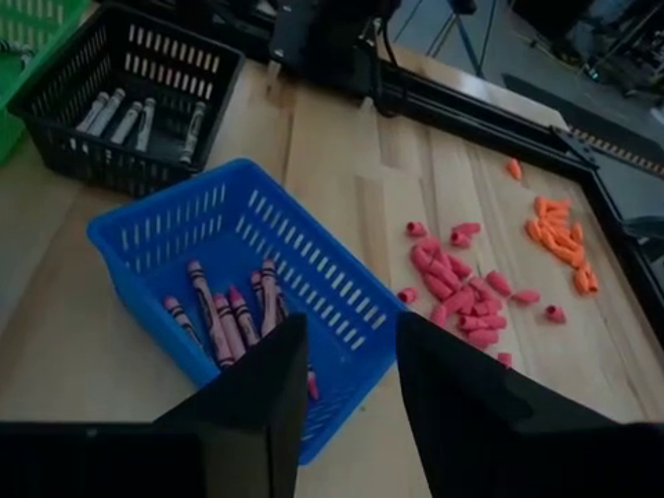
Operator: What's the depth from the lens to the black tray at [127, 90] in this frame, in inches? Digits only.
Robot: 14.2
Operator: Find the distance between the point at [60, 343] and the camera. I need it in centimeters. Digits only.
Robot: 22.8
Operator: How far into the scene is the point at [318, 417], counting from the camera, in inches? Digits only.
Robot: 8.9
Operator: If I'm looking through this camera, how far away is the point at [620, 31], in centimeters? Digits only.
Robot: 378.7
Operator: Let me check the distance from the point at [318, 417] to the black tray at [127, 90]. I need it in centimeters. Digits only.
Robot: 29.9
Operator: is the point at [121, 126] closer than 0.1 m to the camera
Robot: No.
